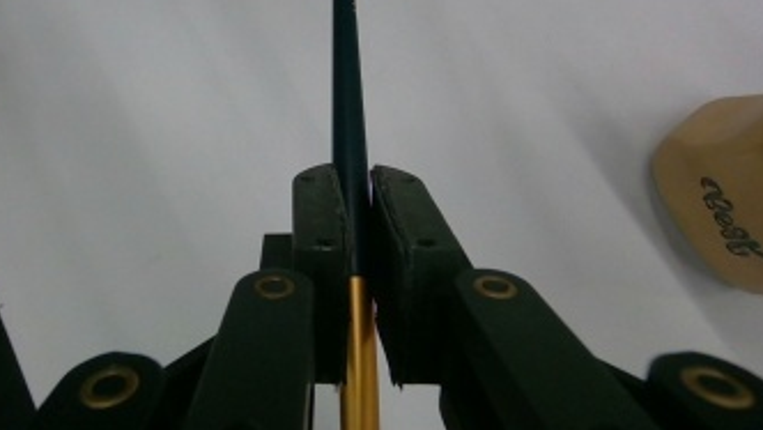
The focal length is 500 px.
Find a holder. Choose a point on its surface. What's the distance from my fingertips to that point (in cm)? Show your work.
Where the fingertips would meet: at (348, 205), depth ≈ 11.2 cm
Holder: at (736, 201), depth ≈ 18.3 cm
Ahead = object depth − fingertip depth = 18.3 − 11.2 = 7.1 cm
Right of the fingertips ≈ 14.9 cm
Down from the fingertips ≈ 0.3 cm
Total distance = √(ahead² + right² + down²) = √(7.1² + 14.9² + 0.3²) = 16.5 cm
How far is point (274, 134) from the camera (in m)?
0.236
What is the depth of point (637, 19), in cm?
24.7
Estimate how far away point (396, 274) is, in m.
0.076
